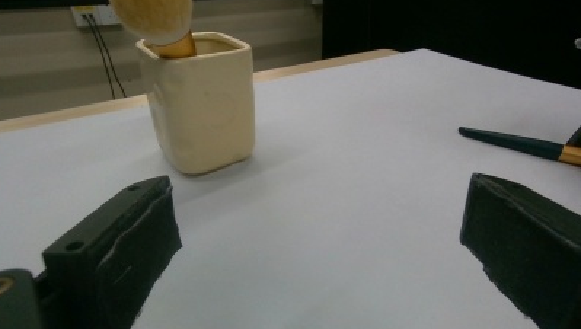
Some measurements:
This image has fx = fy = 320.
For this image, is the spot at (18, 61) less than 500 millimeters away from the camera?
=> No
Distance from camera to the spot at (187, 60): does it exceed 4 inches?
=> Yes
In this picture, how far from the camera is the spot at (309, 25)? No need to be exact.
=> 187 centimeters
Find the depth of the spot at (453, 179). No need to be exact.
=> 30 centimeters
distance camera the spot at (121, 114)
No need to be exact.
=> 40 centimeters
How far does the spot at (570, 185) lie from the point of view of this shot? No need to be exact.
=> 30 centimeters
